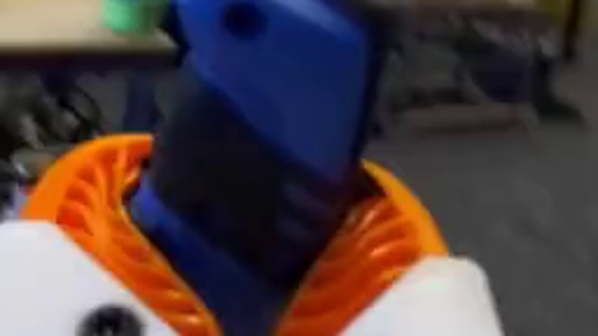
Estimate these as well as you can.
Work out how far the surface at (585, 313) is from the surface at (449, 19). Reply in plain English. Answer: 2.29 meters
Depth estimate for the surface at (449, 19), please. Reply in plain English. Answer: Approximately 4.79 meters.
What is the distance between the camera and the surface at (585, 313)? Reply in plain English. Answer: Its depth is about 2.90 meters.
